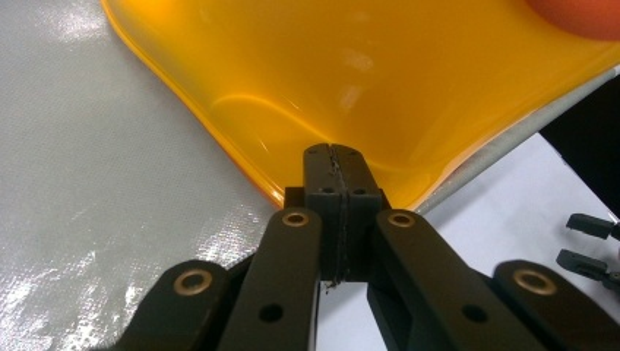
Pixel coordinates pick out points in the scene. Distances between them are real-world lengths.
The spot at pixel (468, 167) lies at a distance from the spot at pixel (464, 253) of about 236 millimeters.
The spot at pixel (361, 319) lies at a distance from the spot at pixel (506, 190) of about 269 millimeters.
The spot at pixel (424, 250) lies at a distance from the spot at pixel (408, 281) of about 9 millimeters.
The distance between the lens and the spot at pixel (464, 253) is 367 millimeters.
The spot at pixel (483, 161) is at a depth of 175 millimeters.
